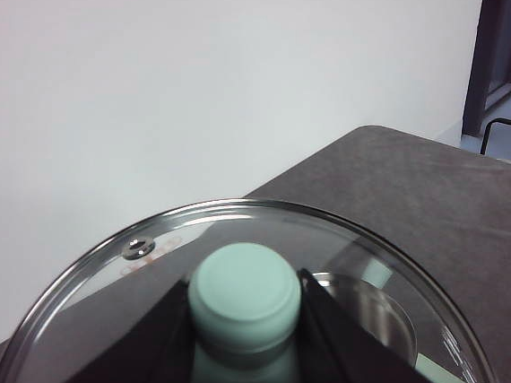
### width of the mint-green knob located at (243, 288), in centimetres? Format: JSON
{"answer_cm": 2.8}

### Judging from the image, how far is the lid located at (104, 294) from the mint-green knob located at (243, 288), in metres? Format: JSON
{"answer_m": 0.077}

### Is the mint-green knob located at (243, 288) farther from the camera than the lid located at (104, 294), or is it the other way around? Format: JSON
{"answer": "lid"}

